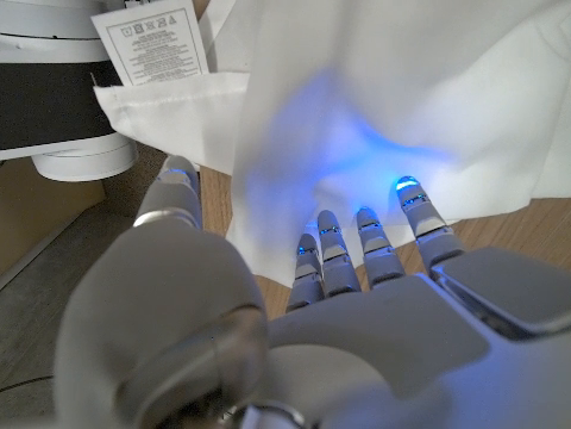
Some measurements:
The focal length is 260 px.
[request] What is the depth value of the printed label at pixel (149, 43) (centimeters)?
[reply] 14.4cm.
[request] The towel at pixel (402, 107): more than 8.3cm from the lens or not?
[reply] yes
[request] Tell me: the surface at (508, 230) or the surface at (25, 93), which is nearer the camera?
[reply] That's the surface at (508, 230).
[request] If I'm looking through this camera, how far away is the surface at (506, 223) (centimeters)?
[reply] Depth: 23.8cm.
[request] The surface at (227, 216) or the surface at (559, 104), farther from camera?
[reply] The surface at (227, 216) sits farther back.
[request] Distance of the surface at (394, 86) from camera < 8cm?
[reply] no
[request] What's the range from the camera to the surface at (371, 54) (centimeters)?
[reply] I'd say 12.9cm.
[request] Estimate the true distance between the surface at (508, 230) and the towel at pixel (402, 107). I need it in centimeters.
[reply] About 17.7cm.
